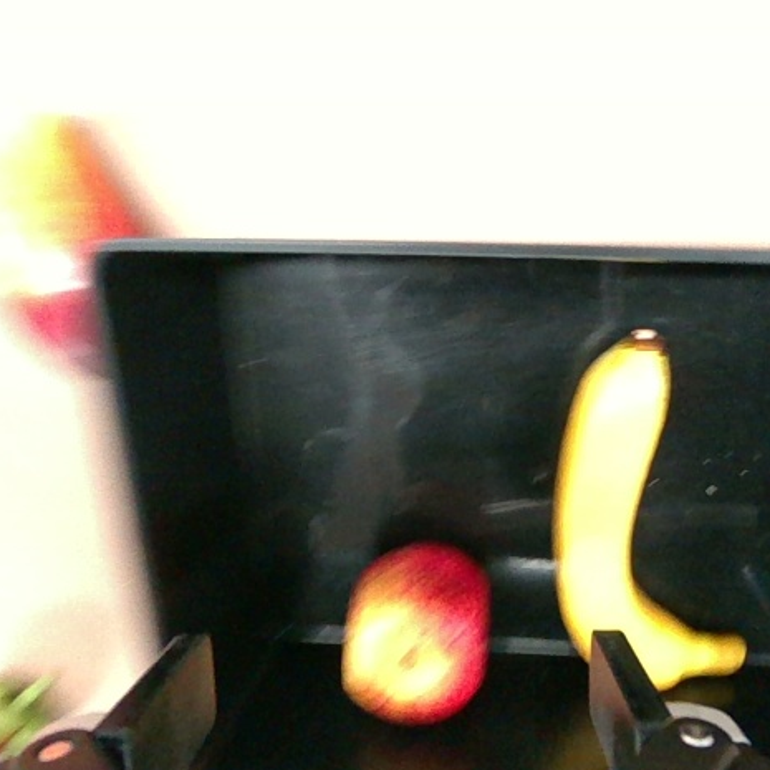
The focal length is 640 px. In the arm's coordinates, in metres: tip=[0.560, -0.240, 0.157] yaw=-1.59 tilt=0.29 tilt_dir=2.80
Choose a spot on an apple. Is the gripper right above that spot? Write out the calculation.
Apple: at (416, 633)
Spot straight below the gripper: (453, 417)
Error right in the image ≈ -0.013 m
Error up in the image ≈ -0.081 m
Image right, in the arm's axes = (cos(yaw), sin(yaw)) = (cos(-1.59), sin(-1.59)) = (-0.019, -1.000)
Image up, in the arm's axes = (-sin(yaw), cos(yaw)) = (1.000, -0.019)
Move = error right * image right + error up * image up = -0.013 * (-0.019, -1.000) + (-0.081) * (1.000, -0.019) = (-0.081, 0.015) m
Goal = tip + move = (0.560, -0.240) + (-0.081, 0.015) = (0.479, -0.225) m
Distance to move = sqrt((-0.081)^2 + 0.015^2) = 0.082 m
Lined up (within 0.02 m)? 0.082 >= 0.02, so no
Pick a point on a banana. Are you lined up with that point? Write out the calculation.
Banana: at (620, 514)
Spot straight below the gripper: (453, 417)
Error right in the image ≈ 0.078 m
Error up in the image ≈ -0.034 m
Image right, in the arm's axes = (cos(yaw), sin(yaw)) = (cos(-1.59), sin(-1.59)) = (-0.019, -1.000)
Image up, in the arm's axes = (-sin(yaw), cos(yaw)) = (1.000, -0.019)
Move = error right * image right + error up * image up = 0.078 * (-0.019, -1.000) + (-0.034) * (1.000, -0.019) = (-0.035, -0.077) m
Goal = tip + move = (0.560, -0.240) + (-0.035, -0.077) = (0.525, -0.317) m
Distance to move = sqrt((-0.035)^2 + (-0.077)^2) = 0.085 m
Lined up (within 0.02 m)? 0.085 >= 0.02, so no
